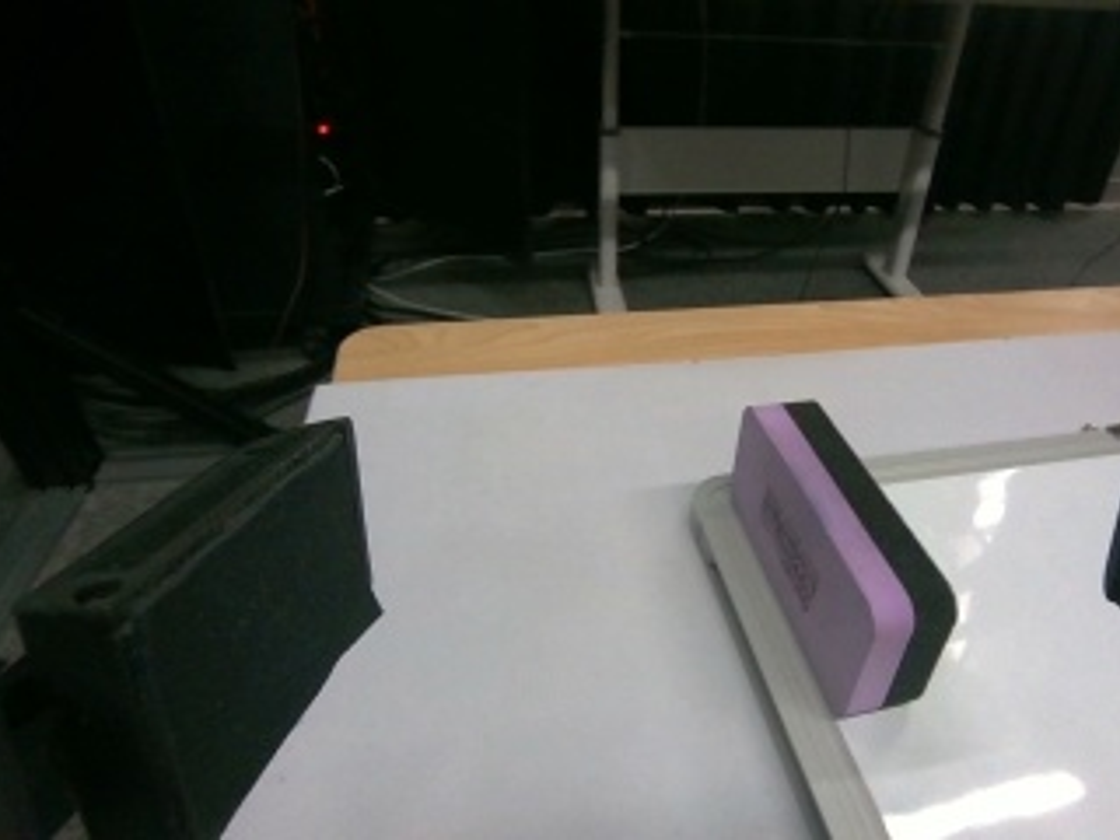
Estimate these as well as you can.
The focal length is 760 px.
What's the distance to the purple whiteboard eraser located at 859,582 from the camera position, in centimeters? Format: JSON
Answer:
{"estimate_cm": 21.6}
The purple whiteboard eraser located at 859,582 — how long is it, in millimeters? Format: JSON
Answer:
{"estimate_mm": 108}
